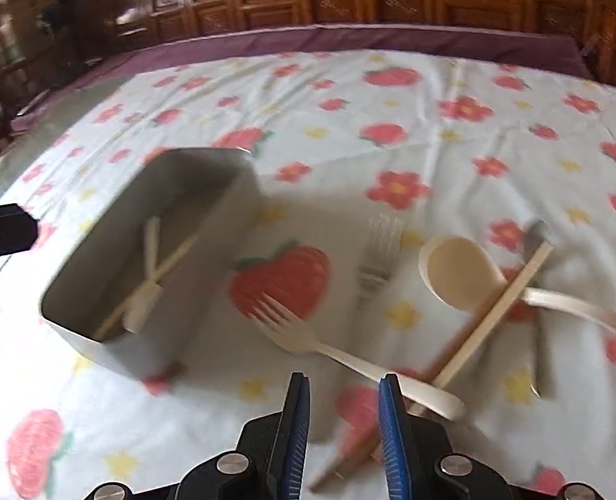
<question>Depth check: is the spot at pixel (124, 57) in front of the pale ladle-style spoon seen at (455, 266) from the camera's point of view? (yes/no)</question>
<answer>no</answer>
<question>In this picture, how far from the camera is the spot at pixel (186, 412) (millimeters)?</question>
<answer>The estimated depth of the spot at pixel (186, 412) from the camera is 247mm.</answer>
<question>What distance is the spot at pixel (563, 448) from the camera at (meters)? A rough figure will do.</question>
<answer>The distance from the camera to the spot at pixel (563, 448) is 0.18m.</answer>
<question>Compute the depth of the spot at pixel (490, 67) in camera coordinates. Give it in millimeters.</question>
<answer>The z-distance from the camera to the spot at pixel (490, 67) is 531mm.</answer>
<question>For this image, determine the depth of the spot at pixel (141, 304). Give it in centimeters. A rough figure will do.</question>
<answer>The camera sees the spot at pixel (141, 304) at a depth of 30cm.</answer>
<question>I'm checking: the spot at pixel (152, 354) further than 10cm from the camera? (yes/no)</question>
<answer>yes</answer>
